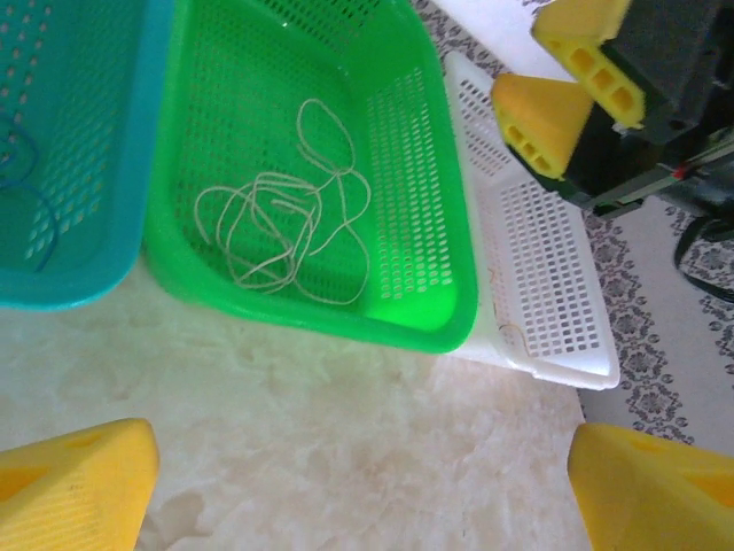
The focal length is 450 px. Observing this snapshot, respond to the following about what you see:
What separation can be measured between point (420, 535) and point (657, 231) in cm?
58.3

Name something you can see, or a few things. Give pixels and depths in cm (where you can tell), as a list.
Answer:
- teal basket [103, 281]: 17.1 cm
- white basket [562, 333]: 54.9 cm
- green basket [436, 333]: 32.1 cm
- cables [281, 235]

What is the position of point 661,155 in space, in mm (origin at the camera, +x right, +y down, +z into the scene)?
(135, -55, 199)

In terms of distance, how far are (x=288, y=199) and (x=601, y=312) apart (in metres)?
0.394

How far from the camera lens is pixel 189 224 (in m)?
0.317

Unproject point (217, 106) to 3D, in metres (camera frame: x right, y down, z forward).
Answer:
(-0.116, -0.141, 0.367)

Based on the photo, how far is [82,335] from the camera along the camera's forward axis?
25.3 centimetres

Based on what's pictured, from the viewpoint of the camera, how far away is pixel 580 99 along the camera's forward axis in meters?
0.251

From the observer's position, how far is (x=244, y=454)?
0.295 meters

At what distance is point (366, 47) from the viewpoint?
481mm

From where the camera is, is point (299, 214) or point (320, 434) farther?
point (299, 214)

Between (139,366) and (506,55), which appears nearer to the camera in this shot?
(139,366)

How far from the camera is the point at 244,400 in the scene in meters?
0.308

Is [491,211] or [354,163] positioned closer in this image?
[354,163]

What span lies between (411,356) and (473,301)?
0.344 feet

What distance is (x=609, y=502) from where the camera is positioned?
0.081m

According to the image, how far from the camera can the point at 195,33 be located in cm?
37.2

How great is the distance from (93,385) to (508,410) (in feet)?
1.410
